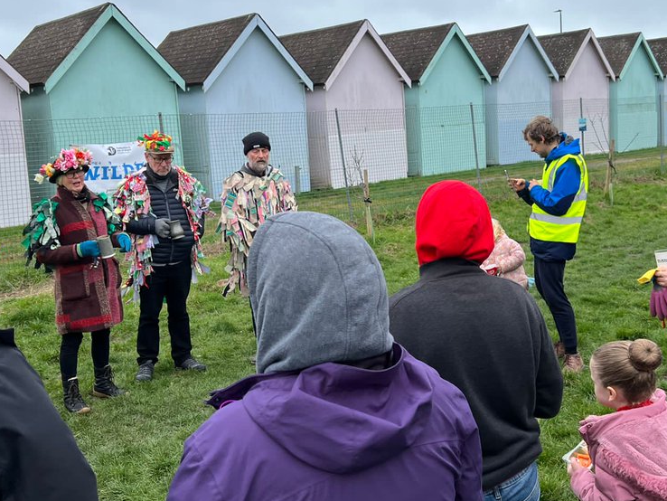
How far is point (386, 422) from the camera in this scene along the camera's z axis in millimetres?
1446

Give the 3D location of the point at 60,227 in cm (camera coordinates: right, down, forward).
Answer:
(-197, -17, 561)

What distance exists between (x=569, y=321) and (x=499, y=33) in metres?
23.3

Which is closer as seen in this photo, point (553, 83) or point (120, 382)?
point (120, 382)

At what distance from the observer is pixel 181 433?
17.6 feet

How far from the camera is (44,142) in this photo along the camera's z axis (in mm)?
16343

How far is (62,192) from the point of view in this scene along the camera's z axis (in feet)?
18.7

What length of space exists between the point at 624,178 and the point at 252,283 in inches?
722

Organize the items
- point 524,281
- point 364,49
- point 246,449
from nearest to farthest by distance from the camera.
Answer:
point 246,449 < point 524,281 < point 364,49

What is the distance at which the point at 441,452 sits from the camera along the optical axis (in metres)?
1.63

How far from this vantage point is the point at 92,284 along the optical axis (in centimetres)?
573

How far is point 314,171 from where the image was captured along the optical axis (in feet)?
70.5

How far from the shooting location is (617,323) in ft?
23.6

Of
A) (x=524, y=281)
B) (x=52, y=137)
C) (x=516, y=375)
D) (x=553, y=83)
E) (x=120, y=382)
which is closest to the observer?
(x=516, y=375)

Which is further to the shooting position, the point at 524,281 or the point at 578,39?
the point at 578,39

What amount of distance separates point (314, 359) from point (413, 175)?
69.3 ft

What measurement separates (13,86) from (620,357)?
16171 millimetres

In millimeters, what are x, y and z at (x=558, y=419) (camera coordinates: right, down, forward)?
(1475, 1104, 5016)

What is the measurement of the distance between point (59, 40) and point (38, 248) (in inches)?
552

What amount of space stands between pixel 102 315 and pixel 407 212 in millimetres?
9041

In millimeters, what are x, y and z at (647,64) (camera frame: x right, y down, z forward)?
(13186, -7797, 31413)

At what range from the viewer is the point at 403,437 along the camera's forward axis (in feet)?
4.88

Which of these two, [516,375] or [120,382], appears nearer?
[516,375]
